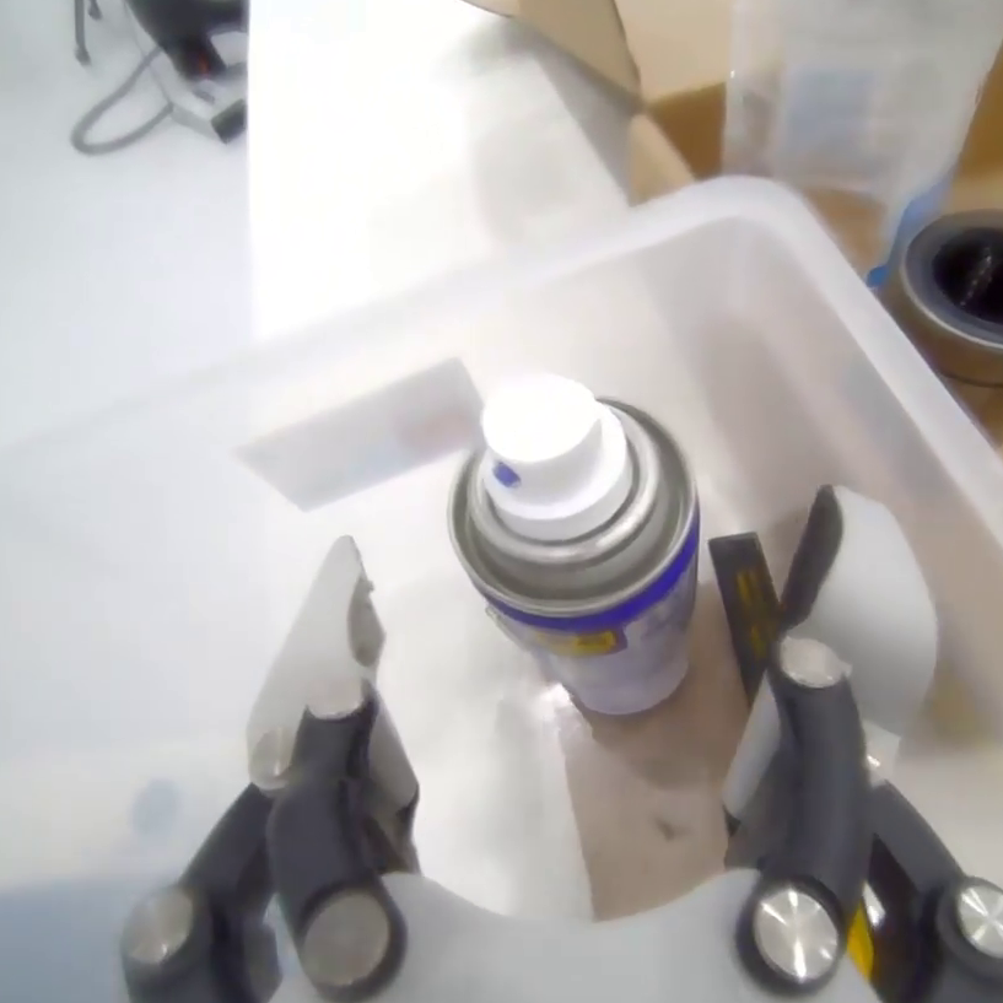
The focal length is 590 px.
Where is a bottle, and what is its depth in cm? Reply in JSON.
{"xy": [858, 36], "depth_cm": 11.2}
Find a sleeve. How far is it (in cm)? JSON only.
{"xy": [999, 296], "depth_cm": 14.9}
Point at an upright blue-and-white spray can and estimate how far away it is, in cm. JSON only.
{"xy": [604, 641], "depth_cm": 10.4}
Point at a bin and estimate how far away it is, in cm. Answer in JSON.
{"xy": [921, 403], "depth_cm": 9.8}
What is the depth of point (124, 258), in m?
1.56
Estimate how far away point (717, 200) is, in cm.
12.4
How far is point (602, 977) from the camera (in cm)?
5.5
